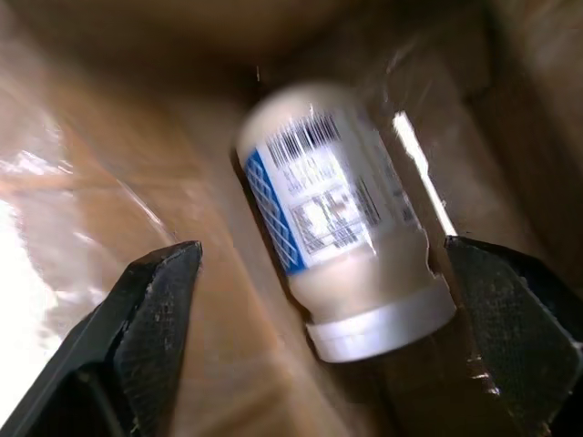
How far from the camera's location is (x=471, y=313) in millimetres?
93

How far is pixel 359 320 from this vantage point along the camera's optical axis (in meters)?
0.110

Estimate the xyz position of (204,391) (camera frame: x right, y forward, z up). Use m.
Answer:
(-0.021, 0.092, -0.044)

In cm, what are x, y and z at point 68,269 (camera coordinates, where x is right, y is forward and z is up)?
(-5.4, 8.8, -1.2)

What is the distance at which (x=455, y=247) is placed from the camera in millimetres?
101

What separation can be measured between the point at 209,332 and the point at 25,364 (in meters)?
0.043

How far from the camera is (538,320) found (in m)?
0.067

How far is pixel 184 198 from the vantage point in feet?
0.392

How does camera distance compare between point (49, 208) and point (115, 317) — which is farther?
point (49, 208)

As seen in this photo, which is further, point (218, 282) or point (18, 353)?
point (218, 282)

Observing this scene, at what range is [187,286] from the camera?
9.4 centimetres

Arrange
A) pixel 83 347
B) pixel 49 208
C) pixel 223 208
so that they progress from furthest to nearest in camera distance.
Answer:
pixel 223 208 > pixel 49 208 > pixel 83 347

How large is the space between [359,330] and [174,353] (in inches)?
2.16

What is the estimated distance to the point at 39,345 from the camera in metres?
0.078

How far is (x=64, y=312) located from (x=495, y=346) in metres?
0.100

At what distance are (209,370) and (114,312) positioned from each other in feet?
0.127

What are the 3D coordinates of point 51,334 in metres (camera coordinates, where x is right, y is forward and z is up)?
(-0.053, 0.080, -0.026)

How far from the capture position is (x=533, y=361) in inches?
2.70

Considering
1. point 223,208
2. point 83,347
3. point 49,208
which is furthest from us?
point 223,208

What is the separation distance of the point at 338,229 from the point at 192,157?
0.059m

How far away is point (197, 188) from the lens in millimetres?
125

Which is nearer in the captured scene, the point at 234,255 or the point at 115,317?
the point at 115,317
